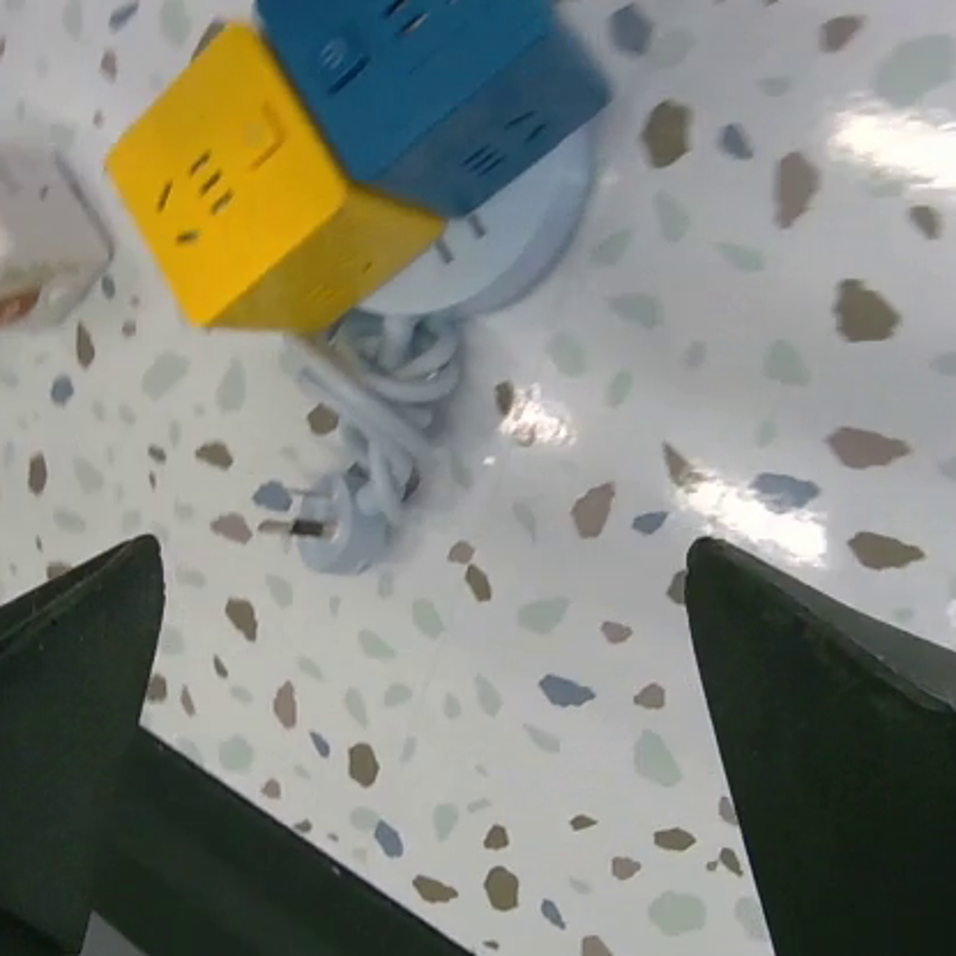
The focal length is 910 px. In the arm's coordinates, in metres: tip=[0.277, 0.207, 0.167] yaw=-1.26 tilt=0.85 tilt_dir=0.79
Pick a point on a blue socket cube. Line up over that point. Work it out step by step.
Blue socket cube: pixel (436, 67)
Going straight down, the gripper lands at: (656, 446)
Offset right in the image ≈ -0.030 m
Offset up in the image ≈ 0.096 m
Image right, in the arm's axes = (cos(yaw), sin(yaw)) = (cos(-1.26), sin(-1.26)) = (0.306, -0.952)
Image up, in the arm's axes = (-sin(yaw), cos(yaw)) = (0.952, 0.306)
Move = offset right × image right + offset up × image up = -0.030 × (0.306, -0.952) + 0.096 × (0.952, 0.306) = (0.082, 0.058) m
New position = tip + move = (0.277, 0.207) + (0.082, 0.058) = (0.359, 0.265) m
Length of the move = √(0.082² + 0.058²) = 0.100 m
Already lined up (within 0.02 m)? 0.100 ≥ 0.02, so no
